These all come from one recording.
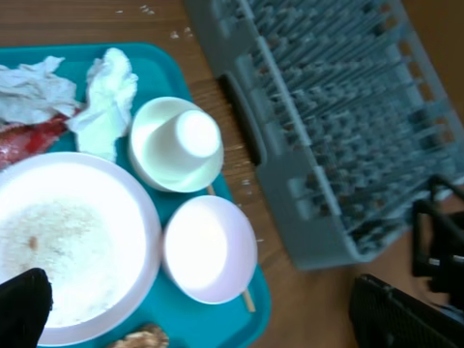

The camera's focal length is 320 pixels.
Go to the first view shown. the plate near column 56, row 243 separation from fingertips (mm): 260
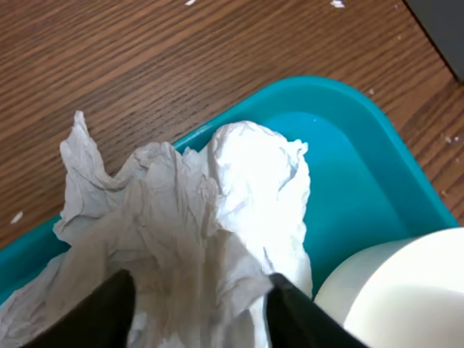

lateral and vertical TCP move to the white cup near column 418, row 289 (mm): right by 82 / down by 18
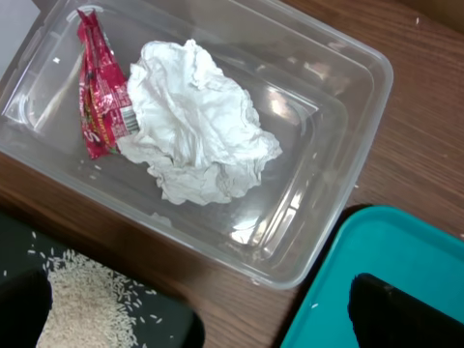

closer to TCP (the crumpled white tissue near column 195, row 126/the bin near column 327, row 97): crumpled white tissue
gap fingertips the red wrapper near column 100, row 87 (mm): 255
